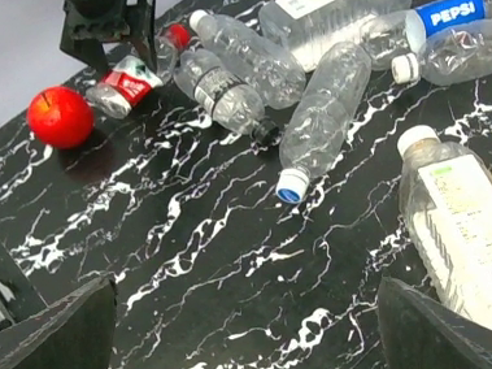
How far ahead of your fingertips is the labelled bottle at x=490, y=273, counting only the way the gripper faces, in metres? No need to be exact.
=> 0.15 metres
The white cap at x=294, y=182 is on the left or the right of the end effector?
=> Right
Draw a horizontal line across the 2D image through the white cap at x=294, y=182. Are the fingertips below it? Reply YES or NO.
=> YES
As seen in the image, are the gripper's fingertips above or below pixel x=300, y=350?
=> Above
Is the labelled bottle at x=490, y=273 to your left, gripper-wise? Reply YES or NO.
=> NO
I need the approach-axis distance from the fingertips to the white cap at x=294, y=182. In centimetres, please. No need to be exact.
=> 29 centimetres
